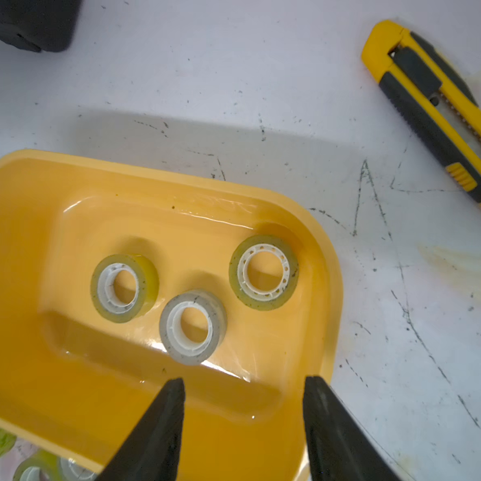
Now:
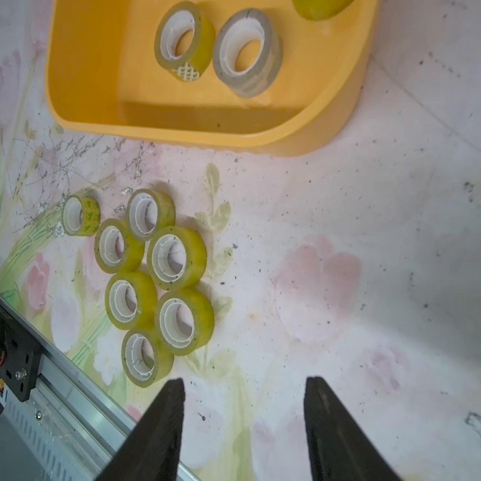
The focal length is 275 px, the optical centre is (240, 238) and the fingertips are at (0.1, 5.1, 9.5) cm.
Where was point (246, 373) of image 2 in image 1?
out of view
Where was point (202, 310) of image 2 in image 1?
out of view
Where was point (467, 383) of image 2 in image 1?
out of view
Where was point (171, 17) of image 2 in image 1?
[109, 265]
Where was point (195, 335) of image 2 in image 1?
out of view
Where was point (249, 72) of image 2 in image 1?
[198, 354]
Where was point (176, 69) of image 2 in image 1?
[118, 320]
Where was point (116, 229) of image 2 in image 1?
[44, 469]
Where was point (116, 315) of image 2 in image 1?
out of view
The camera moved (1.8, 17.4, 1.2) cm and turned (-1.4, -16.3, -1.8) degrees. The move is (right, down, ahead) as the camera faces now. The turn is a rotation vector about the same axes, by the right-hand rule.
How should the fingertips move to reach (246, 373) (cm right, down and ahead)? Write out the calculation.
Match in image 1: out of view, so can't triangulate
Depth by eye: about 20.2 cm
Right of the camera: about 0.5 cm
Down from the camera: about 9.3 cm
Offset = (right, down, depth) - fingertips = (0.5, 9.3, 20.2) - (0.1, 5.1, 9.5) = (0.4, 4.2, 10.7) cm
Between the fingers? no
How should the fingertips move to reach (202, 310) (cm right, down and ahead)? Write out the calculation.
Match in image 1: out of view, so can't triangulate
Depth by eye: about 20.8 cm
Right of the camera: about -2.9 cm
Down from the camera: about 5.1 cm
Offset = (right, down, depth) - fingertips = (-2.9, 5.1, 20.8) - (0.1, 5.1, 9.5) = (-3.0, 0.0, 11.3) cm
Between the fingers? no
